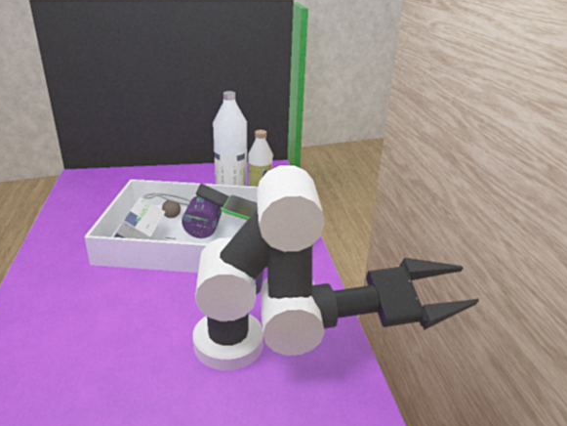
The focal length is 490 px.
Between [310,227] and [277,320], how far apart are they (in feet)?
0.51

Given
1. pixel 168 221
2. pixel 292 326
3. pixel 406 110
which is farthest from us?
pixel 406 110

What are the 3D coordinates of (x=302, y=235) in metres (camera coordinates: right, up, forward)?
(0.028, -0.035, 0.736)

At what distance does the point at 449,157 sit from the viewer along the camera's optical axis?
127.4 cm

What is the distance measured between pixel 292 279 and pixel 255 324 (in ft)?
0.62

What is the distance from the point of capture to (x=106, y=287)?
40.93 inches

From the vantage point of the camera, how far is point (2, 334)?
906 mm

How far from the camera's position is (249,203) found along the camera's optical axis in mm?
1238

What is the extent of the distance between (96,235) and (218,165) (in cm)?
37.5

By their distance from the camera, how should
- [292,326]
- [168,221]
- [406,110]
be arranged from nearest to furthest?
[292,326]
[168,221]
[406,110]

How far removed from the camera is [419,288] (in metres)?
1.50

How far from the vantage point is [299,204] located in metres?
0.71

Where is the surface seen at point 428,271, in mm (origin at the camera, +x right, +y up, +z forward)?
(257, -103, 873)

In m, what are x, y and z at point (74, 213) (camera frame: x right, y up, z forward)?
(-0.569, -0.001, 1.313)

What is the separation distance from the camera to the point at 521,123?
0.99 metres

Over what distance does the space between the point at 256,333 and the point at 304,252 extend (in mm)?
217

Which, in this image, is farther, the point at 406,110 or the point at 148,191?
the point at 406,110

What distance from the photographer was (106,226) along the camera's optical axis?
3.869ft

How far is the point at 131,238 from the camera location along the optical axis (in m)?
1.07

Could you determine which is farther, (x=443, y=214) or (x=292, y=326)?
(x=443, y=214)

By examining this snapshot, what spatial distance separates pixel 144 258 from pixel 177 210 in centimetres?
21.9

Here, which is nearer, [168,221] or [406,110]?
[168,221]

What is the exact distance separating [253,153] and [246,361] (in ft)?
2.05
